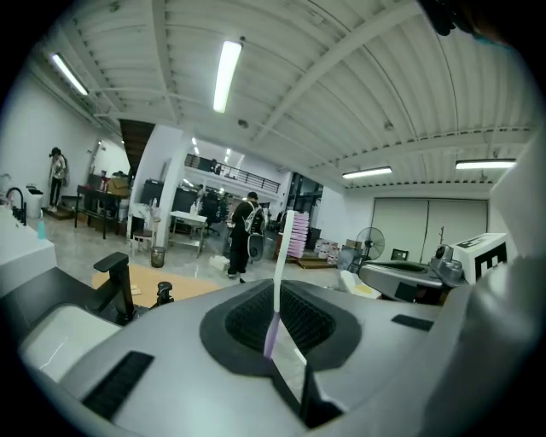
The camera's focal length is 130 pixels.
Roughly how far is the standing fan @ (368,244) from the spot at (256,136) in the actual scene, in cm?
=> ~367 cm
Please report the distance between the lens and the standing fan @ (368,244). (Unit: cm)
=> ~262 cm
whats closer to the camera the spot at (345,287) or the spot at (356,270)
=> the spot at (345,287)
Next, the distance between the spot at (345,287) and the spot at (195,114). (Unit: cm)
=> ~441 cm
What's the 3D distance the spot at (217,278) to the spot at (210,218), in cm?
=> ~204 cm
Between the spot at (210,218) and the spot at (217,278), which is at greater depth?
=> the spot at (210,218)
